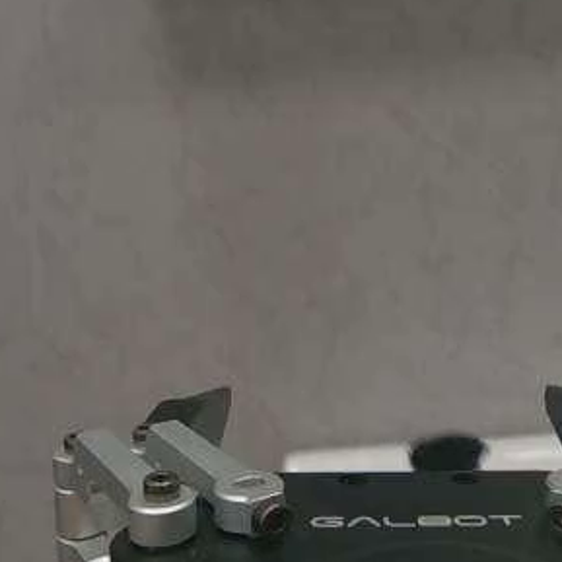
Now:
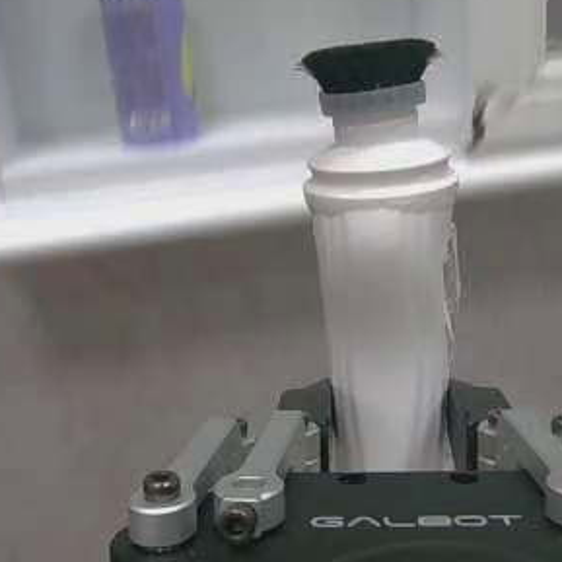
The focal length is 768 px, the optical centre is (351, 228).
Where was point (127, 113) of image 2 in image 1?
out of view
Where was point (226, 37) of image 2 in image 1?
out of view
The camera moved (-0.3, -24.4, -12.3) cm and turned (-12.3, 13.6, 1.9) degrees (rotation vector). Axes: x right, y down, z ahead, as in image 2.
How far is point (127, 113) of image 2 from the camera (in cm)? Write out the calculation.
In image 1: out of view, so can't triangulate
Estimated depth ≈ 40.5 cm
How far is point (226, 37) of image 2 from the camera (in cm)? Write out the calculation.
In image 1: out of view, so can't triangulate
Estimated depth ≈ 46.6 cm
